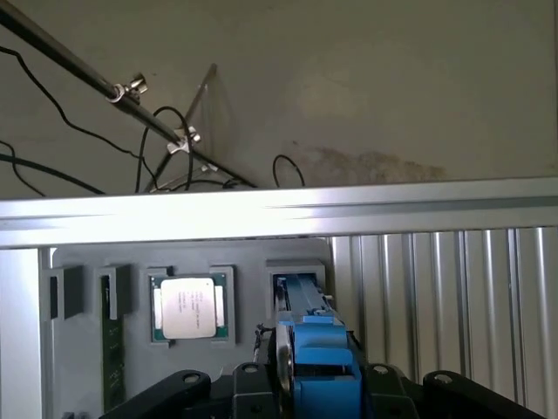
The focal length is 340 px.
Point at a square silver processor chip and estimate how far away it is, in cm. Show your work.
Location: (188, 318)
Edges: (186, 277), (189, 337)
Apparent span = √((189 − 186)² + (337 − 277)²) = 60 px
Physical span ≈ 4.2 cm
Depth = focal length × physical span ÷ apparent span = 340 × 4.2 ÷ 60 = 23.8 cm
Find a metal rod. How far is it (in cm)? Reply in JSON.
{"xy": [14, 21], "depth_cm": 27.4}
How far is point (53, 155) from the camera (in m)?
1.114
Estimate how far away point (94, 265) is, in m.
0.255
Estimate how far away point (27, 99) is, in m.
1.125
